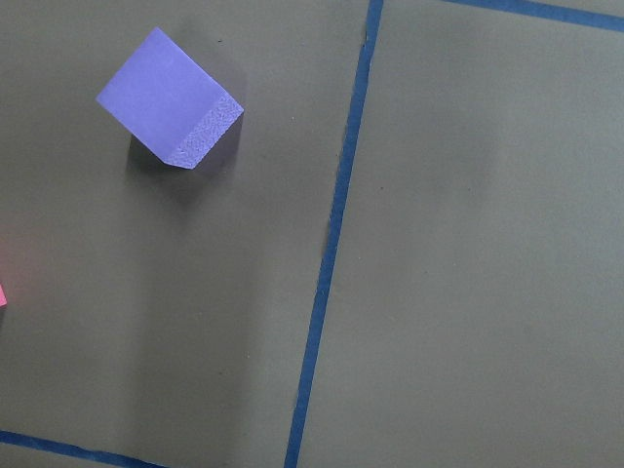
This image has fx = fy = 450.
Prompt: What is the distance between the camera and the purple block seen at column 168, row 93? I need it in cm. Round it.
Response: 28

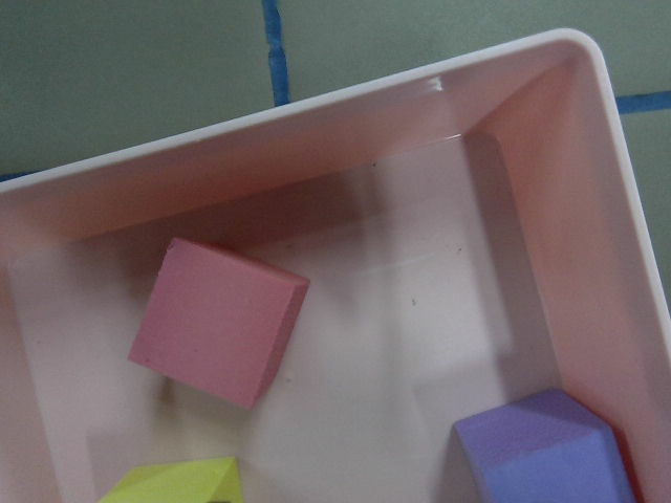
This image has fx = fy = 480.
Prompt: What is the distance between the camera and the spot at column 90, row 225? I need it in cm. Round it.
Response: 27

